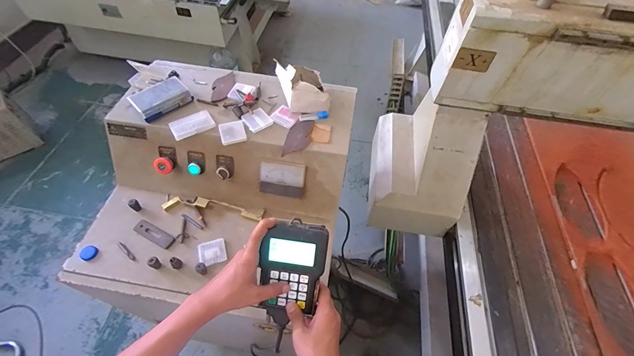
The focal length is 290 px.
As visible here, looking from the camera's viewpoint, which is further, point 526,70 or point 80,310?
point 80,310

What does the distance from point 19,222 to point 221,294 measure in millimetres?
1978

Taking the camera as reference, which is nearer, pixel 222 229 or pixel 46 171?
pixel 222 229

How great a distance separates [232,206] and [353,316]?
1055 mm

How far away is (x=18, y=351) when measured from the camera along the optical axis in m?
1.317

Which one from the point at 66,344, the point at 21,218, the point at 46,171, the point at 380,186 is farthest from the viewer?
the point at 46,171

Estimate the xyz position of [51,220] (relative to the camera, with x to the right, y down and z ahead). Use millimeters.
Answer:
(-1530, 248, 1697)

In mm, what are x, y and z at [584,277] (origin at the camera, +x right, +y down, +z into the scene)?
(757, 281, 833)

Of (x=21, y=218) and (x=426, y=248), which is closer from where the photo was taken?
(x=426, y=248)

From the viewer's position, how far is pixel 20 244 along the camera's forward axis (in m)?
1.616

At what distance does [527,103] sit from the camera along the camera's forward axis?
74.0 cm

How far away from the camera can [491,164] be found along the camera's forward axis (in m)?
1.038

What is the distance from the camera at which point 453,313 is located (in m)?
0.865

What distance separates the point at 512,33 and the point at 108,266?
0.986 meters

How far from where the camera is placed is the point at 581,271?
0.844 metres

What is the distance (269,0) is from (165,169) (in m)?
1.866

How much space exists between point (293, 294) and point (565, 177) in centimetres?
109.5

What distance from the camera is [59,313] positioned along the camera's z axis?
1416 millimetres

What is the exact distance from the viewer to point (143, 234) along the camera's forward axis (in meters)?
0.665

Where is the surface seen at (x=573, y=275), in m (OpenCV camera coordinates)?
(0.729, 0.277, 0.838)

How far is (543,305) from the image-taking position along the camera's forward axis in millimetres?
800

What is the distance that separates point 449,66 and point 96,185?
2.119 meters

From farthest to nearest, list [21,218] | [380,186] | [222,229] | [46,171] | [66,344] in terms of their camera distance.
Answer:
[46,171], [21,218], [66,344], [380,186], [222,229]
